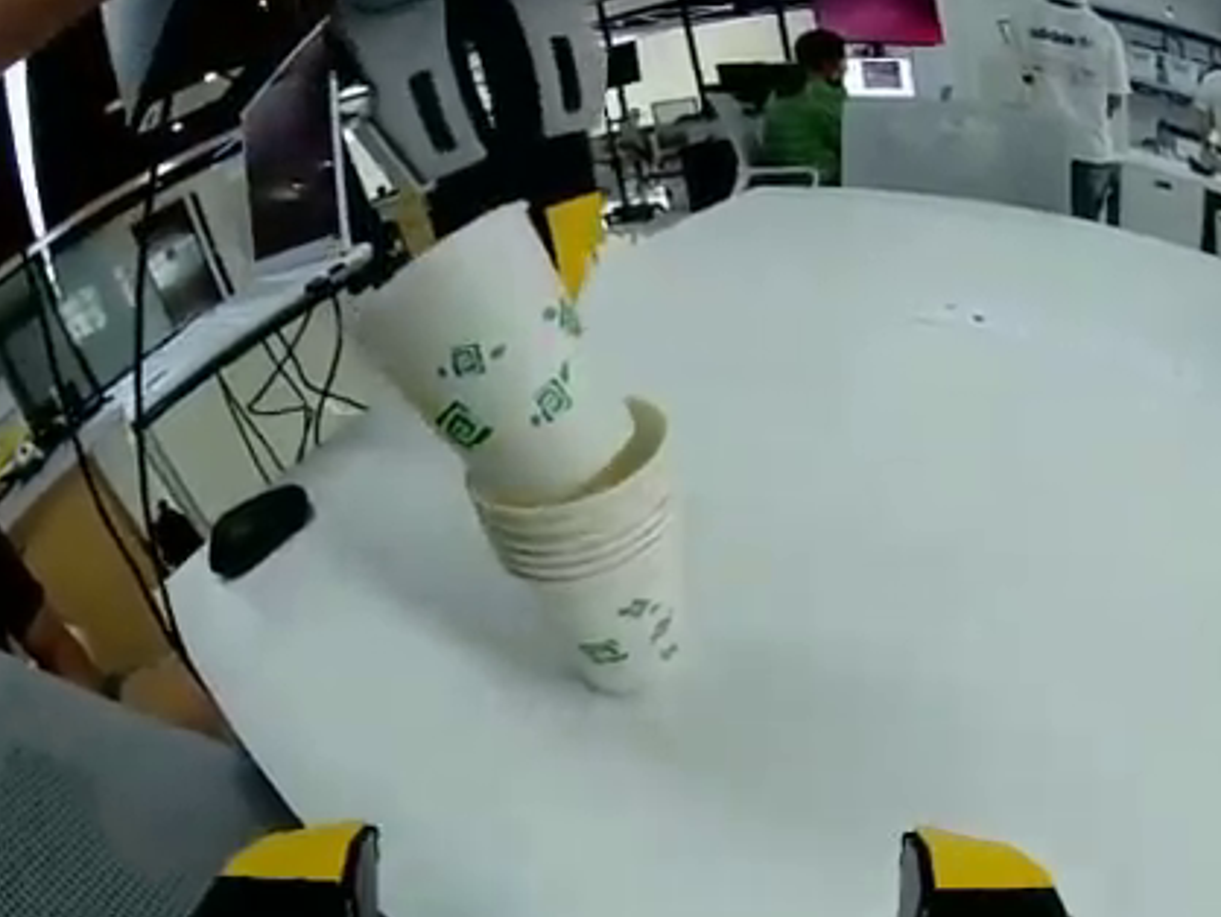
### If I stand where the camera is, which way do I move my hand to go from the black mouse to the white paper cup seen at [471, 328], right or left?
Right.

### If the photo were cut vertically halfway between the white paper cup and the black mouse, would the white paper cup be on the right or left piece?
Right.

